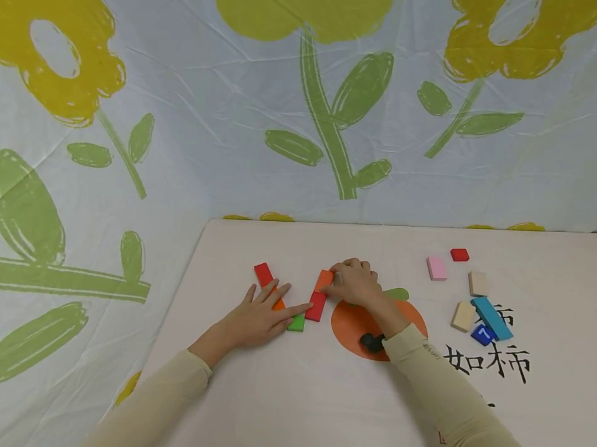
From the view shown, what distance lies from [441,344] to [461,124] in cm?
44.0

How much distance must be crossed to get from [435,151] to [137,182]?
0.532 m

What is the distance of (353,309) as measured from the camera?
588mm

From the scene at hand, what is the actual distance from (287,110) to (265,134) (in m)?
0.066

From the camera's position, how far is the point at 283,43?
0.404 m

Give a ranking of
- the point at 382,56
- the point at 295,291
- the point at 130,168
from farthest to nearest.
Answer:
the point at 295,291, the point at 130,168, the point at 382,56

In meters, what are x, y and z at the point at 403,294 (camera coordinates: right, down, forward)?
(0.217, 0.163, 0.591)

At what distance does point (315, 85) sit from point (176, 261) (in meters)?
0.477

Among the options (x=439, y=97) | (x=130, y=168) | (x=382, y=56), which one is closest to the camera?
(x=382, y=56)

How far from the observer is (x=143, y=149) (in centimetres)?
51.7

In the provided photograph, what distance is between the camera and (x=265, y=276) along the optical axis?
64.5 cm

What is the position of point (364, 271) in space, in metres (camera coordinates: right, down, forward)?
(0.132, 0.106, 0.577)

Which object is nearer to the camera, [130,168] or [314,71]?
[314,71]

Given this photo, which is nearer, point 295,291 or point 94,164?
point 94,164

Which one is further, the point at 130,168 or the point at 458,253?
the point at 458,253

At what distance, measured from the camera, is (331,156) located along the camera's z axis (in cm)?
57.0

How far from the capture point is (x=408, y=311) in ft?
1.872

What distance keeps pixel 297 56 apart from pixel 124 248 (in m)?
0.421

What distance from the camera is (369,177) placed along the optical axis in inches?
23.46

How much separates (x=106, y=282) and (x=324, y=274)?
15.37 inches

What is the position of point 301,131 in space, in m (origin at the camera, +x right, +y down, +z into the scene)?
(0.007, -0.184, 0.526)

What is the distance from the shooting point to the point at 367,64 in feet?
1.373

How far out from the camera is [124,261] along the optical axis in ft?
1.602
